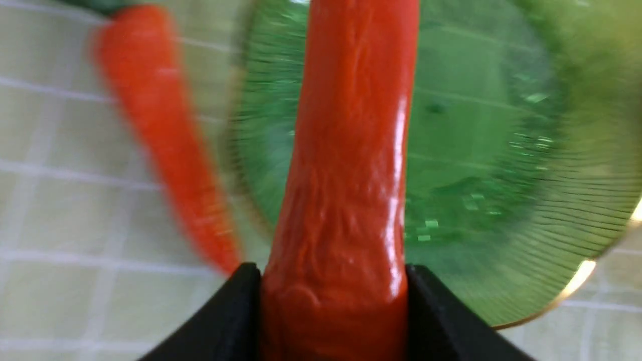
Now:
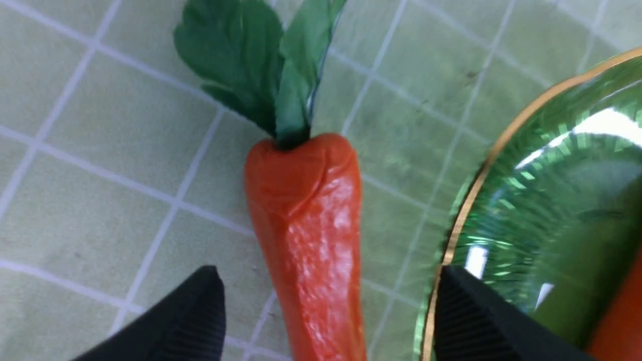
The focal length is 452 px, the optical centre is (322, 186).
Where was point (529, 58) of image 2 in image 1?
out of view
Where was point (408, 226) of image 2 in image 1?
[216, 69]
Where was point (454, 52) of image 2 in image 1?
out of view
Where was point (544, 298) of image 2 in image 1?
hidden
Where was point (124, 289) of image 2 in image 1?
[0, 159]
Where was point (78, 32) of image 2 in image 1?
out of view
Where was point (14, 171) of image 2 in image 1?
out of view
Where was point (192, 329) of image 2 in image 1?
on the gripper
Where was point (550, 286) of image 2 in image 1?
hidden
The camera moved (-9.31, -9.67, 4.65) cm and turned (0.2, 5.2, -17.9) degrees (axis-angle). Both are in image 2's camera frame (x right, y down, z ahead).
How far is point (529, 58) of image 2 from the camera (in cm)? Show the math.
In image 1: out of view, so can't triangulate
Depth by eye ≈ 21.3 cm
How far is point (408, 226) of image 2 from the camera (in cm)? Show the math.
In image 1: (216, 69)
Lens distortion: small
Corrected for the turn = (216, 69) rotated by (-0.2, -5.2, 17.9) degrees = (215, 34)
Shift in x = 215 - 408 = -193 px
Pixels from centre = 215 - 322 = -107 px
Depth = (focal length * move right - pixels from centre * move ahead) / shift = (452 * (-9.31) - (-107) * 4.65) / (-193) = (-4208.12 - (-497.55)) / (-193) = -3710.57 / (-193) = 19.2 cm
